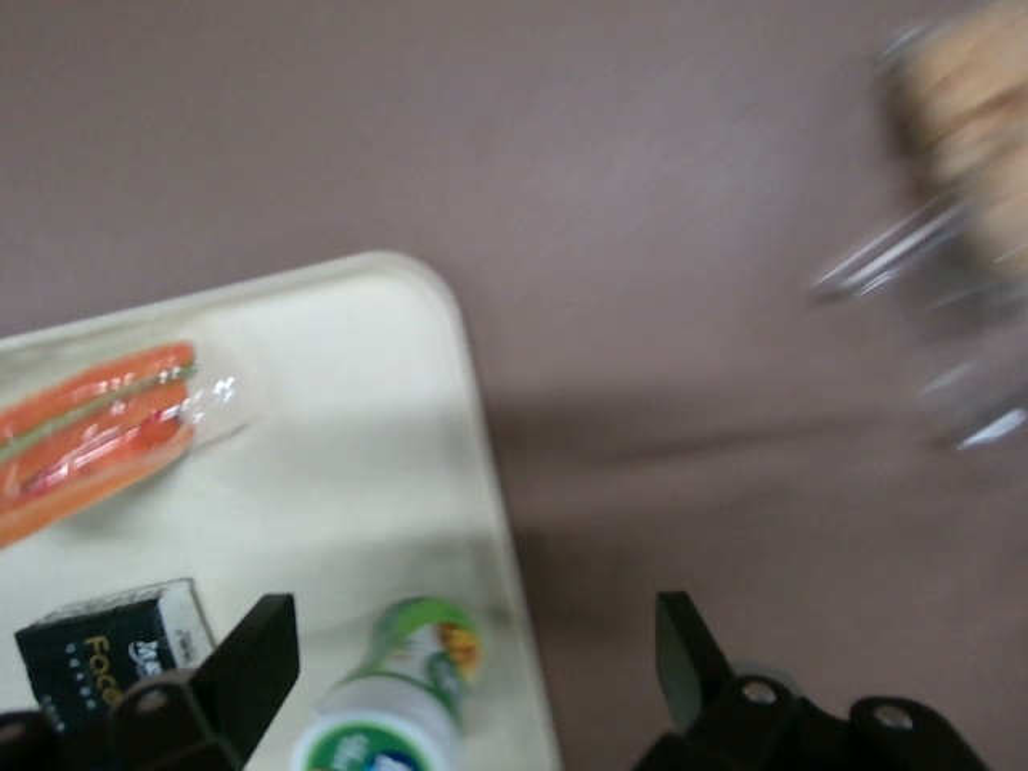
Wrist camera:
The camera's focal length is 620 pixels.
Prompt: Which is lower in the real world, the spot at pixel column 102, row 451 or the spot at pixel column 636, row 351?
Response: The spot at pixel column 636, row 351

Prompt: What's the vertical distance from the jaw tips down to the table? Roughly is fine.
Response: 5 inches

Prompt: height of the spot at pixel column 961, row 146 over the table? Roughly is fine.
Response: 1 inch

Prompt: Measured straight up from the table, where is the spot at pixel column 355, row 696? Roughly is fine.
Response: 4 inches

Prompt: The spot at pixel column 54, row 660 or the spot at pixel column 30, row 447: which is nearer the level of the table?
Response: The spot at pixel column 54, row 660

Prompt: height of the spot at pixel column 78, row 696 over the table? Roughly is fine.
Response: 1 inch

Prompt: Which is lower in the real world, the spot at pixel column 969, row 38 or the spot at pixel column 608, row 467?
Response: The spot at pixel column 608, row 467

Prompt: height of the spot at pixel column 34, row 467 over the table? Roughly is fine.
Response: 3 inches

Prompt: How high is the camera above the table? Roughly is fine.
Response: 10 inches

